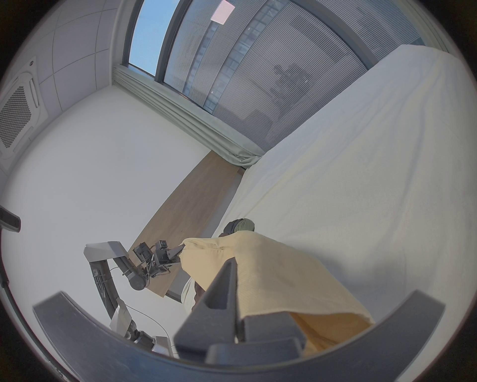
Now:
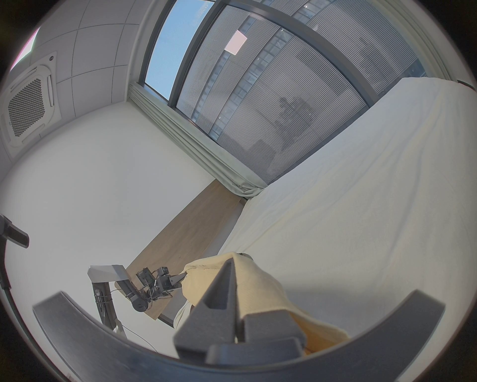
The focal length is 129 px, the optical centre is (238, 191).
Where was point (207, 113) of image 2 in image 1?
[199, 86]
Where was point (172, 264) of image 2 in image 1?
[174, 238]
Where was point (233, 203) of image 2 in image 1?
[231, 173]
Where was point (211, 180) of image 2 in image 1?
[206, 151]
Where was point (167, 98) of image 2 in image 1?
[153, 74]
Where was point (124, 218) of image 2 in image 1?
[122, 199]
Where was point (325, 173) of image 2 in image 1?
[324, 134]
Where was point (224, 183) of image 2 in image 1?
[221, 154]
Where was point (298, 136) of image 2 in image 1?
[295, 103]
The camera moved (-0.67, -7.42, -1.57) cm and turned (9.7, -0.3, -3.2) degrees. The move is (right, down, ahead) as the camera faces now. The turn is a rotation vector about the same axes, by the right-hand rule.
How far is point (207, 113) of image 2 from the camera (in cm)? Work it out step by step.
Match in image 1: (199, 86)
Lens distortion: too large to triangulate
Estimated depth: about 129.5 cm
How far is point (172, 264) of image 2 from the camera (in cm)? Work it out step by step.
Match in image 1: (174, 238)
Lens distortion: too large to triangulate
Estimated depth: about 86.8 cm
